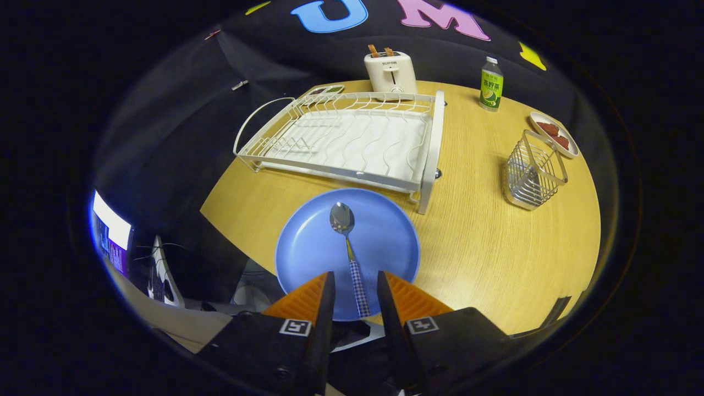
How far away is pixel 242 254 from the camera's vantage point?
1009 mm

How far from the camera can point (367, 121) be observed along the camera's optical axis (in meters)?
0.361

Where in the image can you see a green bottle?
[490, 84]

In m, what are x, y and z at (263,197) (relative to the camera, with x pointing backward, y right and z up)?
(-0.335, -0.193, 0.019)

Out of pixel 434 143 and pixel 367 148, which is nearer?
pixel 434 143

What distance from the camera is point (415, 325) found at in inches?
2.39

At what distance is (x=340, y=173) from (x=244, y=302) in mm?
1307

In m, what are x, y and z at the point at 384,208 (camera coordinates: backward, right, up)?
(-0.237, 0.036, -0.004)

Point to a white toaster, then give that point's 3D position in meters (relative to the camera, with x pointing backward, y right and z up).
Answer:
(390, 72), at (-0.310, 0.079, 0.364)

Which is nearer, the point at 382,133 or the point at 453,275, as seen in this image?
the point at 453,275

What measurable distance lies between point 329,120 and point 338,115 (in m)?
0.028

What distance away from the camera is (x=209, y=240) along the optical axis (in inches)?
29.93

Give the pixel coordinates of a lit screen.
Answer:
(110, 231)

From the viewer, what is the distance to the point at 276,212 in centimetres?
30.3

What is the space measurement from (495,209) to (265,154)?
505 millimetres

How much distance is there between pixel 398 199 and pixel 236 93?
3.171ft

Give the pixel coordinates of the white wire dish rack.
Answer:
(341,138)

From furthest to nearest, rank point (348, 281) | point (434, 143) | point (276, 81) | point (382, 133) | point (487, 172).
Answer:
1. point (276, 81)
2. point (382, 133)
3. point (487, 172)
4. point (348, 281)
5. point (434, 143)

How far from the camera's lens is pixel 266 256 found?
10.22 inches

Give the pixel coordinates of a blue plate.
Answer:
(313, 247)

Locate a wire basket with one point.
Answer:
(532,171)

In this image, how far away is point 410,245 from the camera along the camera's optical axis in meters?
0.207

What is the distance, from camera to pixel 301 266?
230mm
